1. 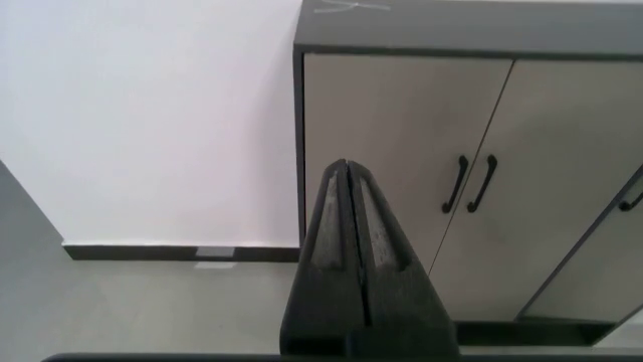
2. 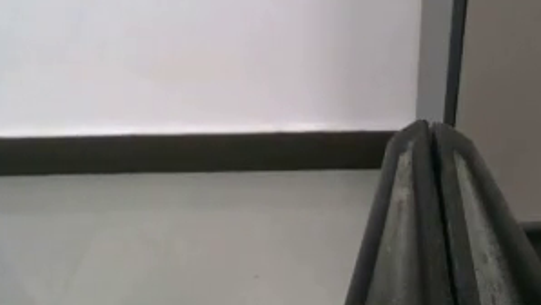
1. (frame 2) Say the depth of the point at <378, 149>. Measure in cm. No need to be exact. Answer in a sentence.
I'd estimate 55 centimetres.
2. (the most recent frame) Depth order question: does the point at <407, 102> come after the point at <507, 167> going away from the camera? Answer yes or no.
Yes
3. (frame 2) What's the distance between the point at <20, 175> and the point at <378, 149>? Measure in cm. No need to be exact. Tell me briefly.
34 centimetres
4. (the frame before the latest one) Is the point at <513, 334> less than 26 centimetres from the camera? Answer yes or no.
No
